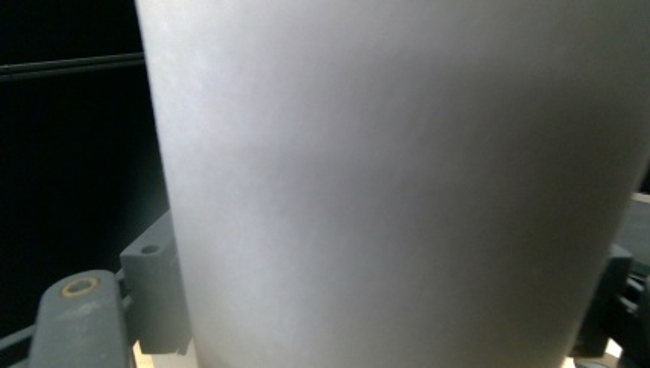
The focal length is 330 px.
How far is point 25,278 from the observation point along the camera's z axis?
100.2cm

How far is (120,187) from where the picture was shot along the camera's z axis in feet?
3.836

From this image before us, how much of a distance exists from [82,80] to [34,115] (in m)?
0.168

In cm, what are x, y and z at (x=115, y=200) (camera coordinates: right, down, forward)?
(-73.3, 5.8, 116.4)

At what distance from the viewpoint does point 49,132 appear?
99.7cm

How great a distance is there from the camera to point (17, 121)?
0.941 m

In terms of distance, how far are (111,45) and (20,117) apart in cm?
34.0

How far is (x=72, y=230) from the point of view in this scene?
1.077 metres

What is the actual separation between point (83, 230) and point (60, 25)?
635 mm

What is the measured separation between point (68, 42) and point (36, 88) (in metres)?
0.165

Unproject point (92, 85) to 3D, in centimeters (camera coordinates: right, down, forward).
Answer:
(-74.2, -31.6, 105.9)

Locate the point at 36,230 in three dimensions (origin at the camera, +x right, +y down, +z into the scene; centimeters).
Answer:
(-87.8, 14.4, 100.7)

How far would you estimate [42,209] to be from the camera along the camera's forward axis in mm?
1012

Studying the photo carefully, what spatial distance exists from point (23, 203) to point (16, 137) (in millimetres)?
194

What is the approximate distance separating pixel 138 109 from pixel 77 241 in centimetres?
48.7

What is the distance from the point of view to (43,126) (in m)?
0.985

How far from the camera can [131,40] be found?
1116 mm

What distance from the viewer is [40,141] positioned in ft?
3.230
